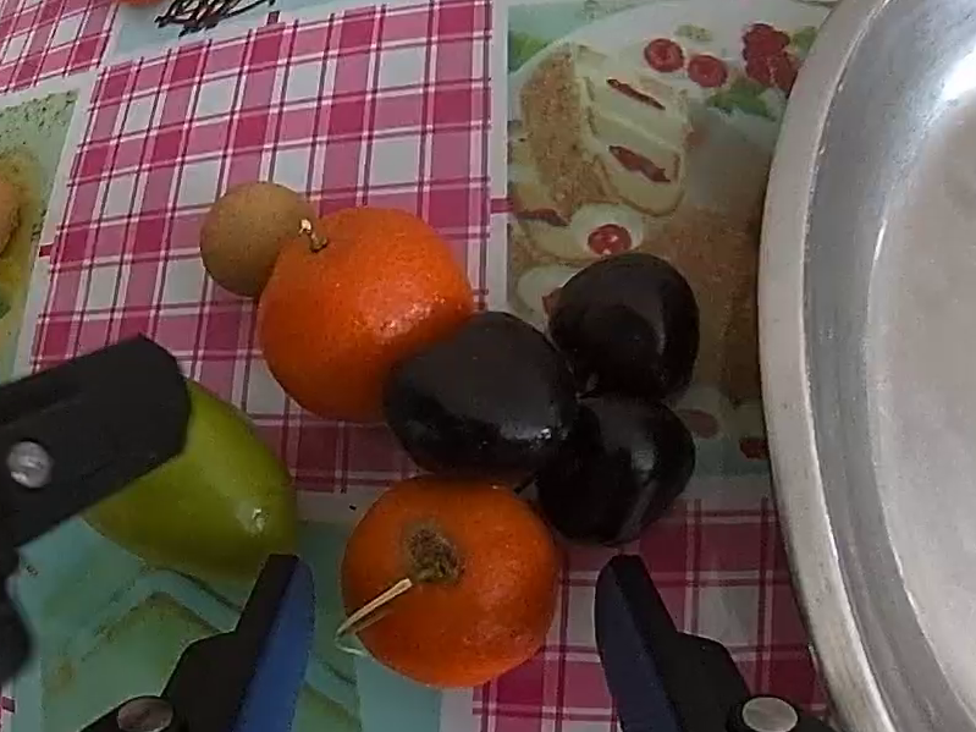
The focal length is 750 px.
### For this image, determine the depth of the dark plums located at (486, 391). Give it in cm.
About 11.4 cm.

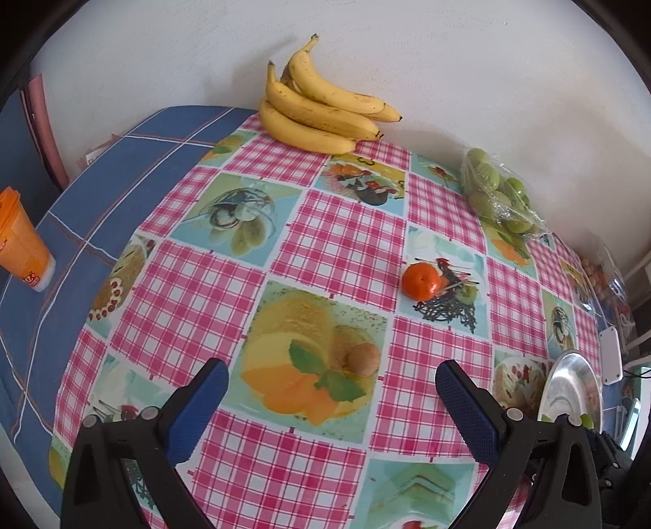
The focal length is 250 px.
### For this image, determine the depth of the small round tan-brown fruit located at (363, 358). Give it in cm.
About 18.1 cm.

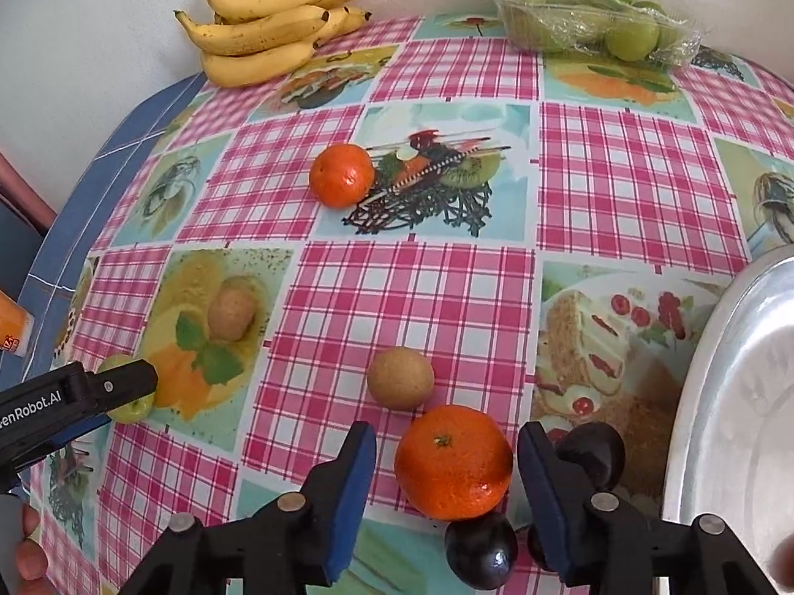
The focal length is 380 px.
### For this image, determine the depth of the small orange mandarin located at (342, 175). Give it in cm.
About 17.8 cm.

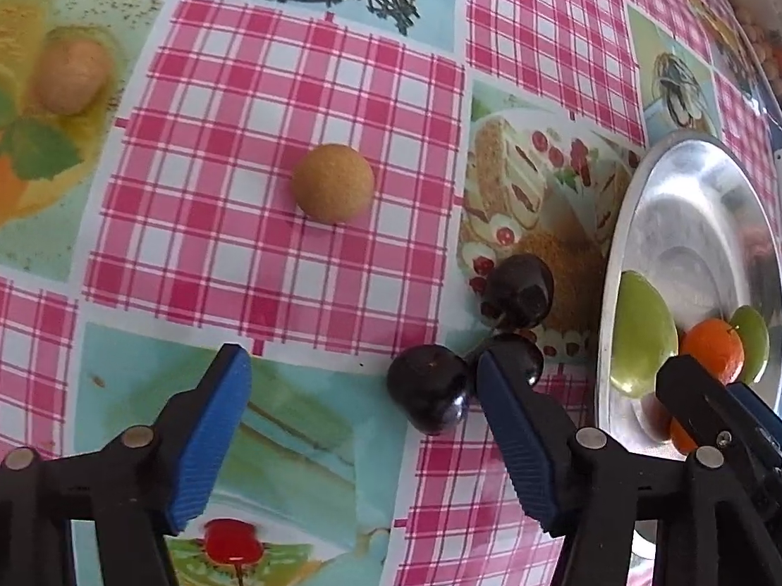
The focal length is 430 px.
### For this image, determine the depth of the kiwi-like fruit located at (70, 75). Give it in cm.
About 11.0 cm.

